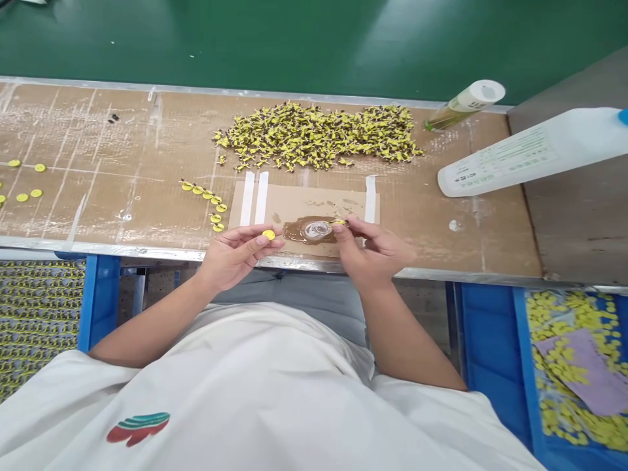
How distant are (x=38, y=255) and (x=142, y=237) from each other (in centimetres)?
45.1

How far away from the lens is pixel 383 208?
15.78 inches

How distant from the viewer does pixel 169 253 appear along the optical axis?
27.0 centimetres

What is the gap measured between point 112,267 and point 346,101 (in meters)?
0.706

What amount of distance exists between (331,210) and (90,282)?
20.19 inches

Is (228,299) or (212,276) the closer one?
(212,276)

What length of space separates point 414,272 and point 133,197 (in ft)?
1.593

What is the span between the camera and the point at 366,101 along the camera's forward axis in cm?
43.8

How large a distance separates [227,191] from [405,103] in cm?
40.2

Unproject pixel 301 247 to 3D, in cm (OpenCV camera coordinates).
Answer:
(-2.2, 2.6, 34.1)

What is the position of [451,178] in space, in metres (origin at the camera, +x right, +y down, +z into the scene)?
(0.203, -0.119, 0.420)

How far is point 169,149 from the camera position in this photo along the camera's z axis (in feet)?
0.971

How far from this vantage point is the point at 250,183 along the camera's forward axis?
1.090 ft

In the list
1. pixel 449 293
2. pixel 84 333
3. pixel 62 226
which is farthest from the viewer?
pixel 449 293

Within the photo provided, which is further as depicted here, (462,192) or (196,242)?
(462,192)

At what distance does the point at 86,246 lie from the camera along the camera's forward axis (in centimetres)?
22.5

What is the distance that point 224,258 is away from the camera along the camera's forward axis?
0.236m

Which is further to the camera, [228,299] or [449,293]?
[449,293]

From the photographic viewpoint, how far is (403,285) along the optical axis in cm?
130.5

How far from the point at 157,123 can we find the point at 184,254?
0.320 meters

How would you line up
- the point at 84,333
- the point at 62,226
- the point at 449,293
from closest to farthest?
the point at 62,226 → the point at 84,333 → the point at 449,293

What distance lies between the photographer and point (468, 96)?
1.296 ft

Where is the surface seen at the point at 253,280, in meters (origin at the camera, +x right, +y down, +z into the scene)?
(-0.126, 0.128, 0.428)
